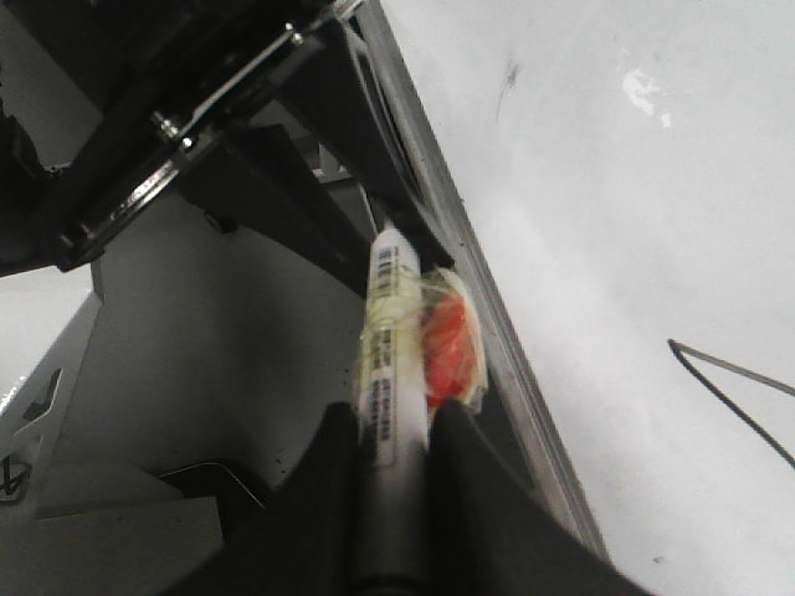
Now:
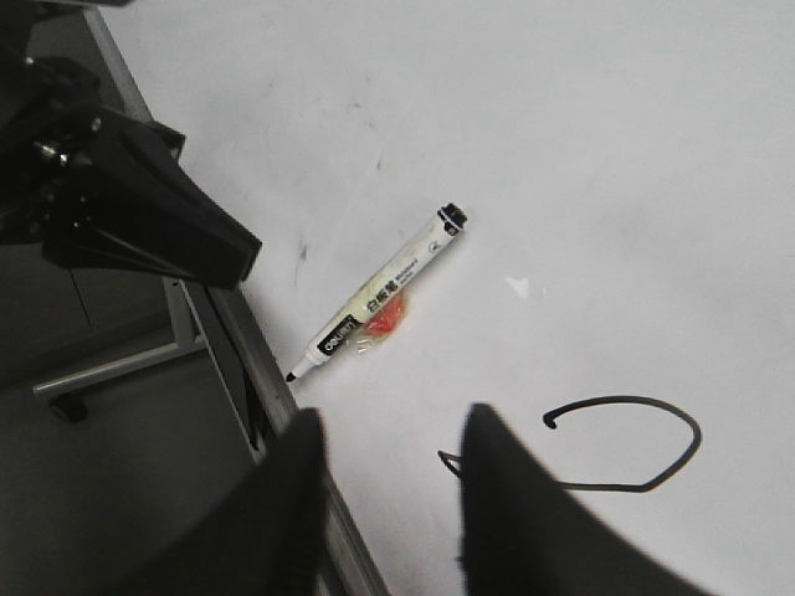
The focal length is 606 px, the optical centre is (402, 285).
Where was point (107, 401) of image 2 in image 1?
hidden
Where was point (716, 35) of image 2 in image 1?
out of view
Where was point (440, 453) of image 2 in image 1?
[670, 343]
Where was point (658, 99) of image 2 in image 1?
out of view
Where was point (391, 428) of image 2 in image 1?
[606, 303]
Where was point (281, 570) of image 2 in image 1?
on the gripper
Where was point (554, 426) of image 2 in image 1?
out of view
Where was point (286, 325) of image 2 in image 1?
[480, 164]
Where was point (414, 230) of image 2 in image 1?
[679, 53]
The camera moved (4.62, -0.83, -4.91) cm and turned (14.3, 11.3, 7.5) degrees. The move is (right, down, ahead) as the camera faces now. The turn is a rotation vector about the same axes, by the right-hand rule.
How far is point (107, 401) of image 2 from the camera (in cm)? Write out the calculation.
Match in image 1: hidden, so can't triangulate
Estimated depth ≈ 130.0 cm
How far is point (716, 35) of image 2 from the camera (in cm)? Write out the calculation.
Match in image 1: out of view, so can't triangulate
Estimated depth ≈ 27.1 cm
